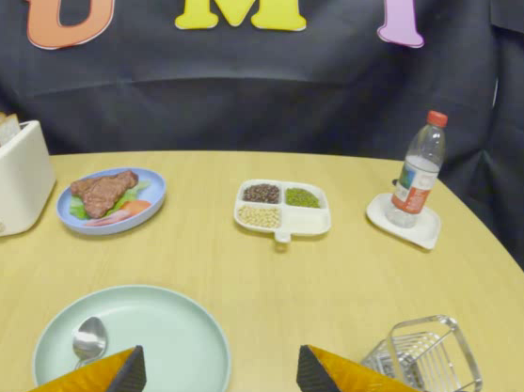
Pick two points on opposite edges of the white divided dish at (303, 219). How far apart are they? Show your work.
Real span ≈ 16.1 cm
Opposite edges: (235, 207), (330, 216)
Apparent span = √((330 - 235)² + (216 - 207)²) = 95 px
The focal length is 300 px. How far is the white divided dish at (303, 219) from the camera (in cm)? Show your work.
Depth = focal length × real span / apparent span = 300 × 16.1 / 95 = 50.8 cm
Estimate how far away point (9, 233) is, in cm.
42.5
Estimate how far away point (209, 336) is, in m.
0.292
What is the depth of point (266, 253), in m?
0.432
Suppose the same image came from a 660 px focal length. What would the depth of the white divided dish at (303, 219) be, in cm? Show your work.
Depth = focal length × real span / apparent span = 660 × 16.1 / 95 = 111.9 cm
